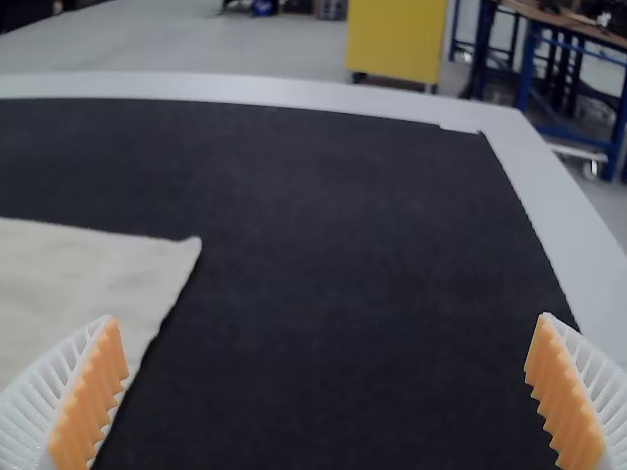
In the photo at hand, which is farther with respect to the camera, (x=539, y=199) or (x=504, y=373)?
(x=539, y=199)

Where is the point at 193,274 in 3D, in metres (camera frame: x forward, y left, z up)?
(0.461, 0.102, -0.033)

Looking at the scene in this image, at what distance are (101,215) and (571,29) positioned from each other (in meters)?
2.838

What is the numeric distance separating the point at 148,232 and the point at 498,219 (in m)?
0.378

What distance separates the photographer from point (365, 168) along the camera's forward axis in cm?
68.6

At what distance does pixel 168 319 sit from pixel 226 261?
0.093 m

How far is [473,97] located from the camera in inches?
161.24

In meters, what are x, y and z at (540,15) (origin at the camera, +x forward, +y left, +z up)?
(2.573, -1.245, 1.222)

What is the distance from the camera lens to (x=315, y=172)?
2.174 ft

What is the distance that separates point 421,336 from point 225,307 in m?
0.153

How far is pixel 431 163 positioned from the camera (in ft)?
2.374

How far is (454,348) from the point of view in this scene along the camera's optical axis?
1.322 feet

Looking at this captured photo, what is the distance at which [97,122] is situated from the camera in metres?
0.785

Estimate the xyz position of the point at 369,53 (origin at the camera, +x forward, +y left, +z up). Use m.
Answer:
(3.966, -0.416, 1.375)

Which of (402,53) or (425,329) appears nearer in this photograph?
(425,329)

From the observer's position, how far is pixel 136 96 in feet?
3.135

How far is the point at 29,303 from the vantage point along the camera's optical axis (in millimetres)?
390

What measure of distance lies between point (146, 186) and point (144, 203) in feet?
0.142

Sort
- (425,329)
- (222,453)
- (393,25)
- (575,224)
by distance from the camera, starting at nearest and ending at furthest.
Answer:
(222,453) → (425,329) → (575,224) → (393,25)

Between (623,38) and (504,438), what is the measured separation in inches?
124.03

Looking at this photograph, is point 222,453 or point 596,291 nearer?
point 222,453

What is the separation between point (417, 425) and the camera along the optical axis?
0.333m

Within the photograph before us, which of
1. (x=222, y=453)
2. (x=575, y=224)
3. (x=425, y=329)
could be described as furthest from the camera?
(x=575, y=224)
